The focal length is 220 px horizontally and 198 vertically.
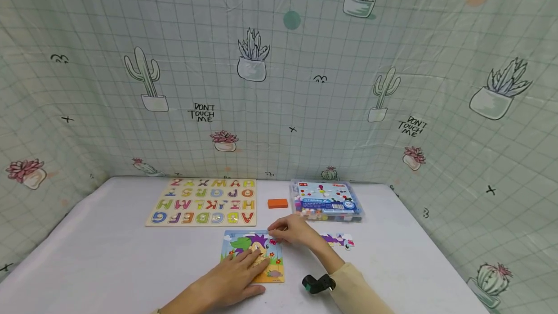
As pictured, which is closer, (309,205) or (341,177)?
(309,205)

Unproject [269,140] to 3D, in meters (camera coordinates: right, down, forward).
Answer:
(-0.029, -0.055, 0.673)

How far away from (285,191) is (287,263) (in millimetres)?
268

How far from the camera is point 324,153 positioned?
27.99 inches

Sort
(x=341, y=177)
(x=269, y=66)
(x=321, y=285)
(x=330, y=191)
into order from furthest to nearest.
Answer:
(x=341, y=177), (x=330, y=191), (x=269, y=66), (x=321, y=285)

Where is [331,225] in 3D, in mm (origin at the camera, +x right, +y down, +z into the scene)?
(152, 222, 644)

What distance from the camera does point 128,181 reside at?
70.7 cm

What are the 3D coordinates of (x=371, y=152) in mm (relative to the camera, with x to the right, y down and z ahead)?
(306, -16, 736)

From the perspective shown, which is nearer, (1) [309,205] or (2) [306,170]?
(1) [309,205]

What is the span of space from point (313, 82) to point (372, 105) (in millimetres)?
191

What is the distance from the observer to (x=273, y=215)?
646 mm

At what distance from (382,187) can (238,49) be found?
2.322 feet

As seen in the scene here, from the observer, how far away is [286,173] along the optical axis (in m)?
0.765

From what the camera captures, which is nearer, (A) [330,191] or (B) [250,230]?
(B) [250,230]

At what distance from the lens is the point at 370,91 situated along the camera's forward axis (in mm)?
596

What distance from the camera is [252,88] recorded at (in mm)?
568

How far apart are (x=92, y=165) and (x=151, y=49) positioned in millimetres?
452

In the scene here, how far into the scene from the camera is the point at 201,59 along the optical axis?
0.510 m

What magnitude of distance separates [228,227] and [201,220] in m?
0.082

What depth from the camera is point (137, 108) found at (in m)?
0.549

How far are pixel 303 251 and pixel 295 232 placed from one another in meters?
0.108

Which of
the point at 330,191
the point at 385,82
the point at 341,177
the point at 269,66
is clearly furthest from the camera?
the point at 341,177

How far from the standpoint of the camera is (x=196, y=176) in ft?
2.469
